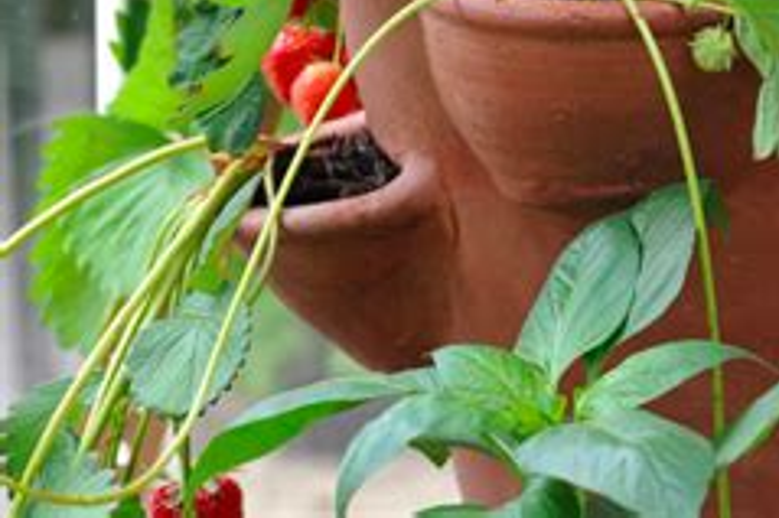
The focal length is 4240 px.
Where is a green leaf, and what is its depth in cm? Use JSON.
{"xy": [294, 418], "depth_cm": 122.6}
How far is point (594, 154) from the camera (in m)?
1.294
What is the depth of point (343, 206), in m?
1.373
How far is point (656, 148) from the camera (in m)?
1.301
